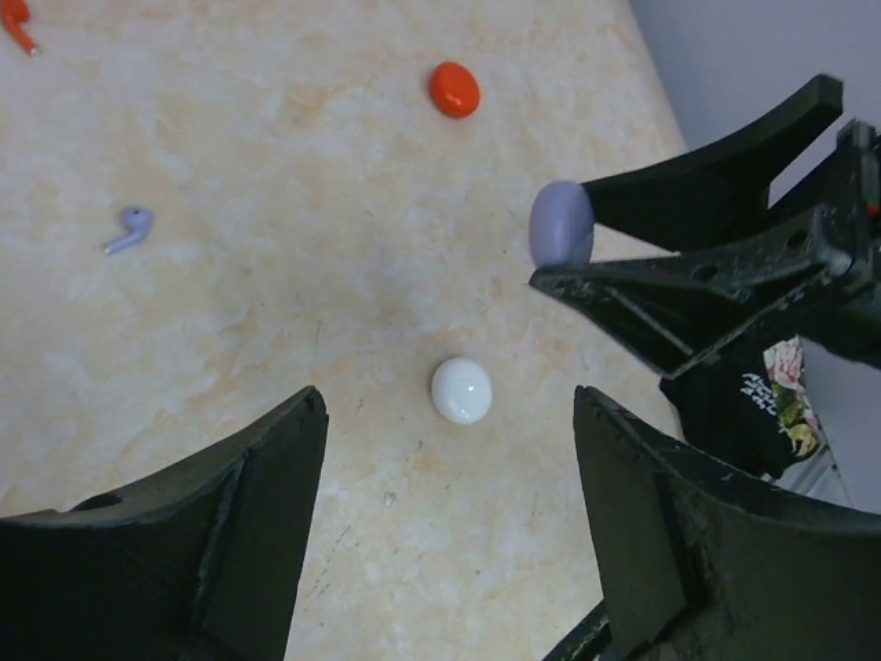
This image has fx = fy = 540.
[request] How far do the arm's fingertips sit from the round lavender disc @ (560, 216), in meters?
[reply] Roughly 0.131 m
